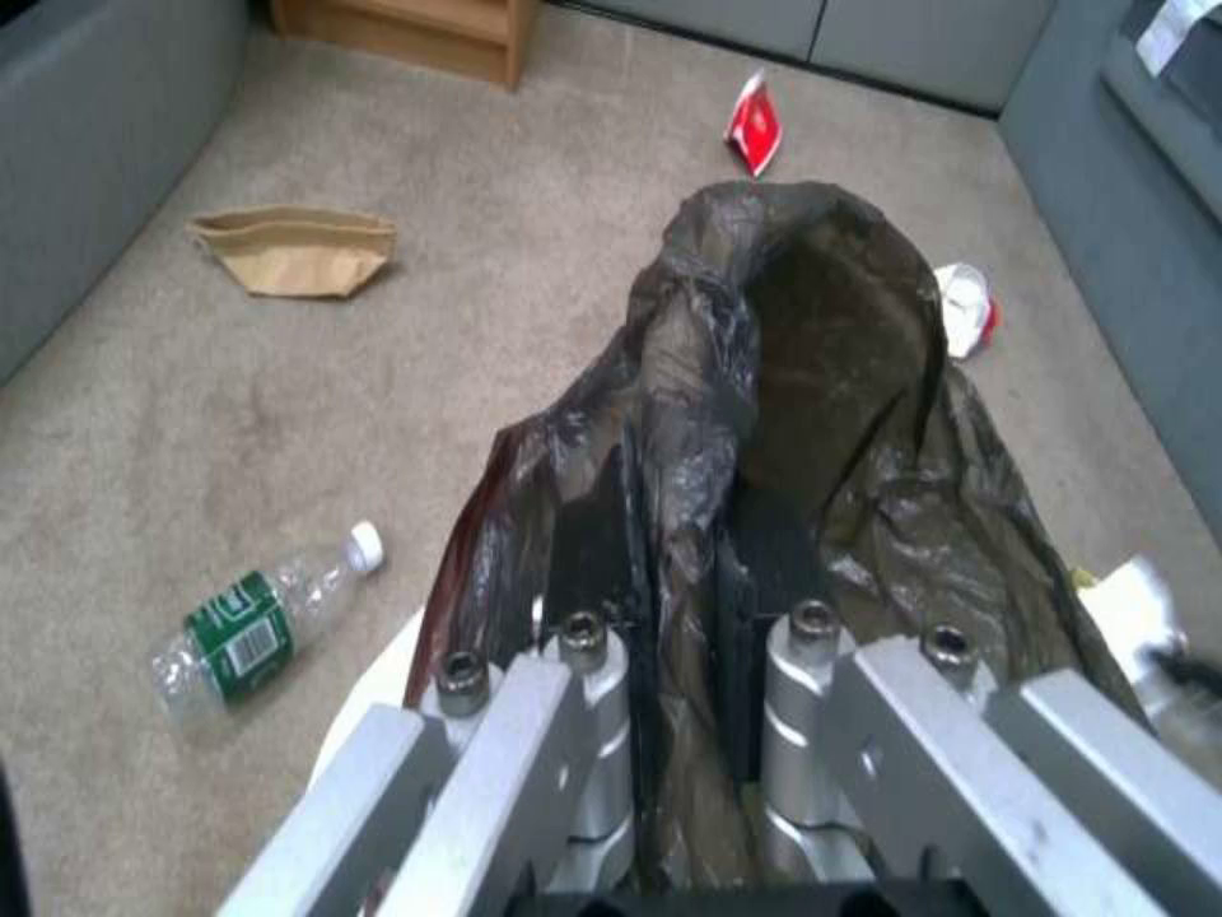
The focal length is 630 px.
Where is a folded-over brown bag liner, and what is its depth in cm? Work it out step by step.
Position in the image: (281, 250)
Edges: (211, 251), (392, 251)
Span in pixels = 392 - 211 = 181 px
Actual span ≈ 20.2 cm
Depth = focal length * actual span / span in pixels = 630 * 20.2 / 181 = 70.3 cm
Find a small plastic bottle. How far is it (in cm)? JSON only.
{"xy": [239, 638], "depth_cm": 46.1}
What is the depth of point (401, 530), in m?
0.598
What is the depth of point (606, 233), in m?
0.897
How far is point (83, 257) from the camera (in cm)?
65.3
